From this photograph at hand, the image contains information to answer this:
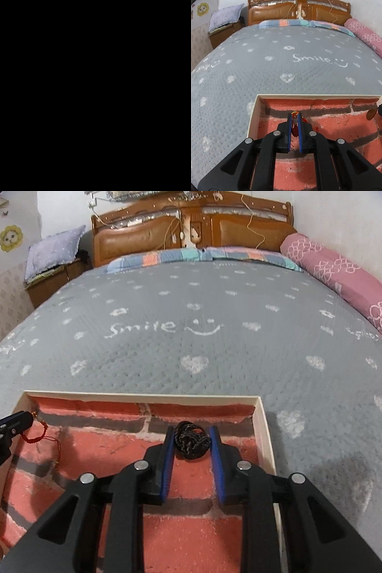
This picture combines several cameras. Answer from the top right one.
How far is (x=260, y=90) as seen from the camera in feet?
0.74

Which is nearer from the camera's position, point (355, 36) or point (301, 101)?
point (301, 101)

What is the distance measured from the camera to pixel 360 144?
0.12 metres

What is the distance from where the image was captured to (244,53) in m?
0.38

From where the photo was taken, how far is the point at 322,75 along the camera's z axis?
0.829 feet

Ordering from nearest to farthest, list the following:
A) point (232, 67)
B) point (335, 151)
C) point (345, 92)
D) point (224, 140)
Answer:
point (335, 151)
point (224, 140)
point (345, 92)
point (232, 67)

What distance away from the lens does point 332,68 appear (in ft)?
0.91

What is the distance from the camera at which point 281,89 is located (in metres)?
0.22

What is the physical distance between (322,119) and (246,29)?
4.230ft

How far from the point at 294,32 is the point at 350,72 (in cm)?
56.6

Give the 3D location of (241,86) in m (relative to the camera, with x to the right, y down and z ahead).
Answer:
(-0.128, -0.024, 0.235)

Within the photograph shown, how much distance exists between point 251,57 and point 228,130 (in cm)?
29.7

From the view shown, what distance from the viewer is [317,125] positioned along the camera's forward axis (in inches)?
6.27

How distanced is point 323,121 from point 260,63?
27.7cm

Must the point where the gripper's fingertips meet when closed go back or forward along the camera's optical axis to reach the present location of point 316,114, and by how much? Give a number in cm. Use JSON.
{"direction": "forward", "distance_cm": 4.3}

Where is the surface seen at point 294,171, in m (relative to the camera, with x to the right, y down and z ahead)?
(0.009, 0.125, 0.110)

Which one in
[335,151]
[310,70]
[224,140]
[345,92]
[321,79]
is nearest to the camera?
[335,151]

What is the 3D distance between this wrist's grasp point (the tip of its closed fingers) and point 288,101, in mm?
53

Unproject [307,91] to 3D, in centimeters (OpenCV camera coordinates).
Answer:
(5.2, -1.0, 21.4)

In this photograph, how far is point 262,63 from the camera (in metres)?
0.30

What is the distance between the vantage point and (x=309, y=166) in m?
0.11

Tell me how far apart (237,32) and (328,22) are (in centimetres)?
133.2

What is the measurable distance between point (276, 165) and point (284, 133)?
9.5 cm

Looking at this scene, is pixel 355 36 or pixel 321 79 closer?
pixel 321 79

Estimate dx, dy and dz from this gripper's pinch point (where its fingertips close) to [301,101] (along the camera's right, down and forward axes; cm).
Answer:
(1.9, -1.9, 4.9)

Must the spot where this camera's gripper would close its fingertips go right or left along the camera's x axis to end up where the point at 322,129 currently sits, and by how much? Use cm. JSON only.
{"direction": "right", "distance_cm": 5.6}

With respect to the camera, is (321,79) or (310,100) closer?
(310,100)
